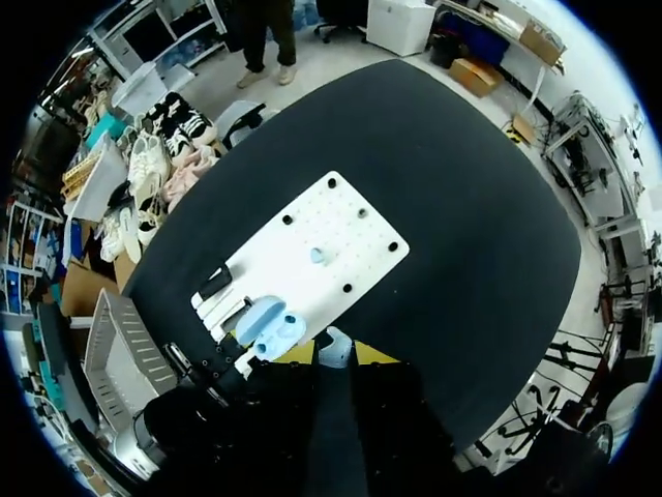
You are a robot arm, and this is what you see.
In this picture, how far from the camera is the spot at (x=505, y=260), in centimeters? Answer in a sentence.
Relative to the camera, the spot at (x=505, y=260) sits at a depth of 28.1 centimeters.

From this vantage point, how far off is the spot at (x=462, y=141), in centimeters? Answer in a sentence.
Measured from the camera, the spot at (x=462, y=141) is 31.2 centimeters away.

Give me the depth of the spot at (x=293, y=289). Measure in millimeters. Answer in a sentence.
Looking through the camera, the spot at (x=293, y=289) is about 280 millimeters away.

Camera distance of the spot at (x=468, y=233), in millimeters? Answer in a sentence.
The spot at (x=468, y=233) has a depth from the camera of 289 millimeters.

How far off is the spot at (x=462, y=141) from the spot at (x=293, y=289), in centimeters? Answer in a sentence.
Measured point to point, the spot at (x=293, y=289) and the spot at (x=462, y=141) are 39.1 centimeters apart.

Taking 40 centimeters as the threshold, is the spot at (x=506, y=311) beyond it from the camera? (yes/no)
No.

